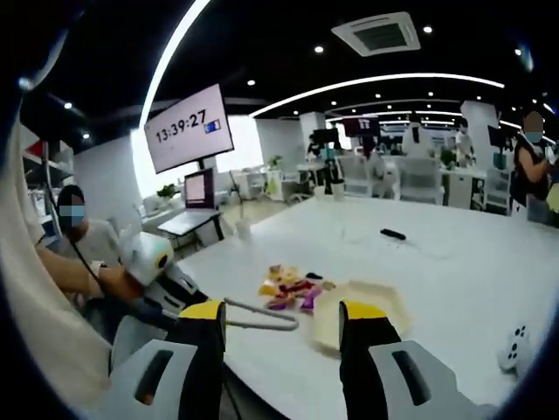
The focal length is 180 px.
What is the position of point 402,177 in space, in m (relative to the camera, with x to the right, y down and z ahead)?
(1.124, -0.375, 1.453)

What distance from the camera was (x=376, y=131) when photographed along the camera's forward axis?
2.436m

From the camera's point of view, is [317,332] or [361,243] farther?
[361,243]

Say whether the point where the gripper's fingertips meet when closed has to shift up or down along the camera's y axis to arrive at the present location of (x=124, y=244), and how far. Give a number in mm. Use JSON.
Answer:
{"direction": "up", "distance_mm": 21}

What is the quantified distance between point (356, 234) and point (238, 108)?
547.6 centimetres

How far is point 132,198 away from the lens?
10.549 feet

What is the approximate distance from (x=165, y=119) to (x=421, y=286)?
130.7cm

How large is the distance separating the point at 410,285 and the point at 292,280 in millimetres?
334

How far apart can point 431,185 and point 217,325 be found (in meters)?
1.880

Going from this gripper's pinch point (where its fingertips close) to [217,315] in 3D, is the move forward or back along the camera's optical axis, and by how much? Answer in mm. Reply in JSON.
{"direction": "back", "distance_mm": 38}

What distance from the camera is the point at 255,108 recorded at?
16.135 feet

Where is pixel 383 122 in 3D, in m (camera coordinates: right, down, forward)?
(3.290, -3.115, 4.850)

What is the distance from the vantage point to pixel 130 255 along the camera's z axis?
0.564 feet

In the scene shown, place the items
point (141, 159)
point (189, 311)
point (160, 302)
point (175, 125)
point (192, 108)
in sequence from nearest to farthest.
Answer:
point (189, 311)
point (160, 302)
point (192, 108)
point (175, 125)
point (141, 159)

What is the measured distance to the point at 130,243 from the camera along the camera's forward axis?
177 mm

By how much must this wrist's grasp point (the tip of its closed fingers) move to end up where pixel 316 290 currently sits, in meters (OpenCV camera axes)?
(0.075, 0.133, 0.314)

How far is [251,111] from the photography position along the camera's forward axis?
501.4cm

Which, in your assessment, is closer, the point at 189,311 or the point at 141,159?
the point at 189,311

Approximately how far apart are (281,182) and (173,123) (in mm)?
3392

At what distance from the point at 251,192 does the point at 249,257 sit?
436.5 cm

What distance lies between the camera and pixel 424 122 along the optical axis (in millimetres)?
4057

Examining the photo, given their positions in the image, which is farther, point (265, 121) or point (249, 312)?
point (265, 121)

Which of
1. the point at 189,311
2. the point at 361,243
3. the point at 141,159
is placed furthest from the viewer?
the point at 141,159

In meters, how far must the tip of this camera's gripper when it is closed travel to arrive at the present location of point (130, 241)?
0.216

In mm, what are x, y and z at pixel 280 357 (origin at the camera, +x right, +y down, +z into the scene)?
(-4, 271, 284)

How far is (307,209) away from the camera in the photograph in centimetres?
111.9

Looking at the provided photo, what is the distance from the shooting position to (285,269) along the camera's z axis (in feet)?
1.843
